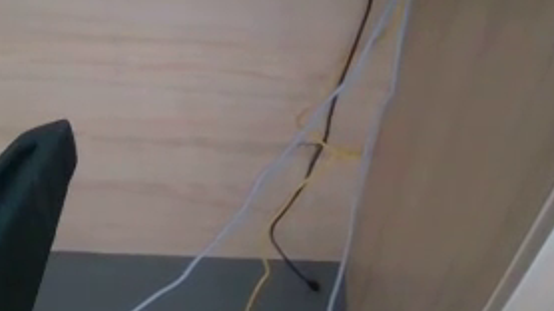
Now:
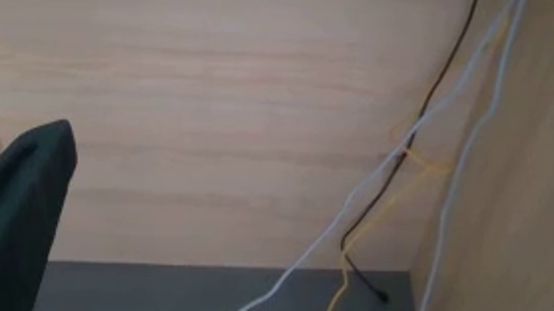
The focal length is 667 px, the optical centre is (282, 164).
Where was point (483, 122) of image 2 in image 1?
[390, 109]
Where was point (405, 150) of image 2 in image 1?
[322, 138]
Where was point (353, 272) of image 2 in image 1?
[282, 261]
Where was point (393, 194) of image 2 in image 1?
[315, 182]
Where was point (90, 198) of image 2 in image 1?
hidden
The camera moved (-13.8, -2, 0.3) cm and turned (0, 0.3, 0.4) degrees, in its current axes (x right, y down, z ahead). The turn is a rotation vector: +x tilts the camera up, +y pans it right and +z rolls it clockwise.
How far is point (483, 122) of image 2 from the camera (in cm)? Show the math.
Match in image 1: (390, 109)
Lens distortion: small
Corrected for the turn = (390, 109) rotated by (0, -0.3, -0.4) degrees = (386, 108)
Shift in x = 386 - 483 = -97 px
Pixels from centre = 386 - 282 = 104 px
Depth = (focal length * move right - pixels from centre * move ahead) / shift = (667 * (-13.8) - 104 * 0.3) / (-97) = (-9204.6 - 31.2) / (-97) = -9235.8 / (-97) = 95.2 cm
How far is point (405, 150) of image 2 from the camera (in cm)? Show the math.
Match in image 1: (322, 138)
Lens distortion: small
Corrected for the turn = (322, 138) rotated by (0, -0.3, -0.4) degrees = (318, 138)
Shift in x = 318 - 405 = -87 px
Pixels from centre = 318 - 282 = 36 px
Depth = (focal length * move right - pixels from centre * move ahead) / shift = (667 * (-13.8) - 36 * 0.3) / (-87) = (-9204.6 - 10.8) / (-87) = -9215.4 / (-87) = 105.9 cm
